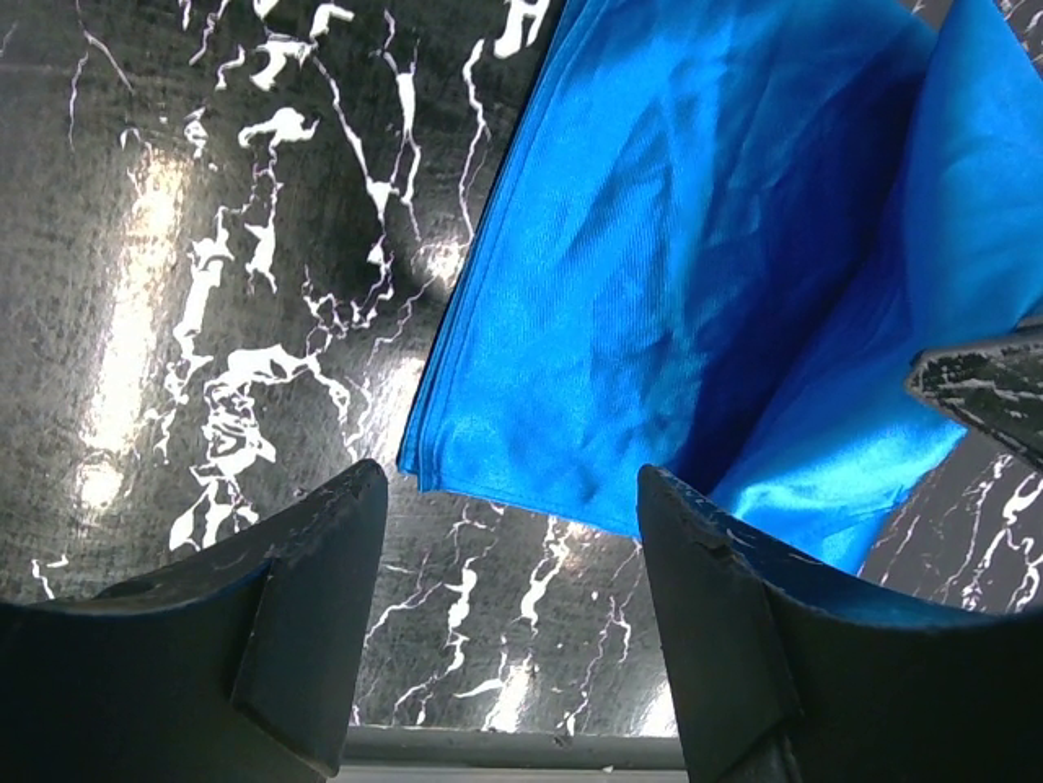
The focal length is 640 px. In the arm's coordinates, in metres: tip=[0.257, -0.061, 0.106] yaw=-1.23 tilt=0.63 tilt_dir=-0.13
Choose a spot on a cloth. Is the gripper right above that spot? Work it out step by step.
Cloth: pixel (758, 199)
Going straight down, the gripper lands at: (436, 372)
Error right in the image ≈ 0.131 m
Error up in the image ≈ 0.063 m
Image right, in the arm's axes = (cos(yaw), sin(yaw)) = (cos(-1.23), sin(-1.23)) = (0.334, -0.942)
Image up, in the arm's axes = (-sin(yaw), cos(yaw)) = (0.942, 0.334)
Move = error right · image right + error up · image up = 0.131 · (0.334, -0.942) + 0.063 · (0.942, 0.334) = (0.103, -0.102) m
Target = tip + move = (0.257, -0.061) + (0.103, -0.102) = (0.360, -0.163) m
Distance to move = √(0.103² + (-0.102)²) = 0.145 m
Lined up (within 0.02 m)? 0.145 ≥ 0.02, so no
